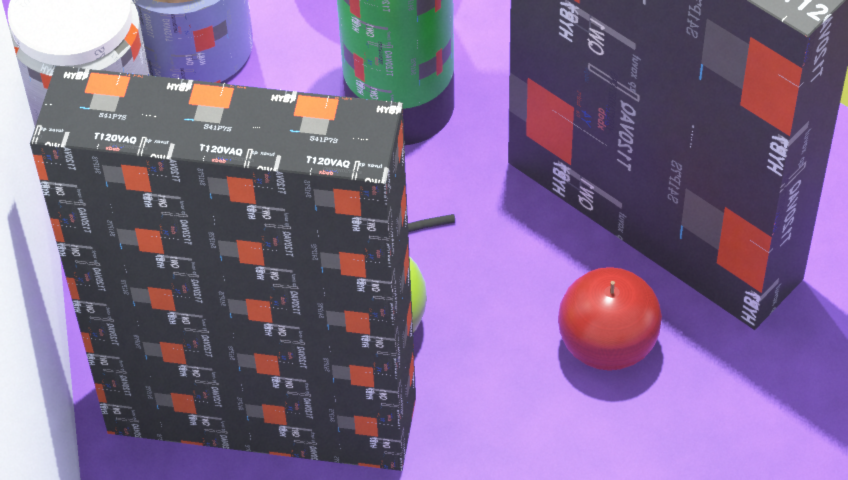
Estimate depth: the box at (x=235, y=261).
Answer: roughly 1.20m
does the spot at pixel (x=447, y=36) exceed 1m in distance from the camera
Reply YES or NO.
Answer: YES
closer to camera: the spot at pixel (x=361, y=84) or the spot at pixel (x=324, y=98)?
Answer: the spot at pixel (x=324, y=98)
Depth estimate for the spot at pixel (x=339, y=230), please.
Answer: roughly 1.16m
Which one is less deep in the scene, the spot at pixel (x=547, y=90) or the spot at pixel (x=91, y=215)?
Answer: the spot at pixel (x=91, y=215)
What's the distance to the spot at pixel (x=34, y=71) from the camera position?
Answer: roughly 1.43m
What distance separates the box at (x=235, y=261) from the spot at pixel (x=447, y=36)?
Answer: roughly 0.31m
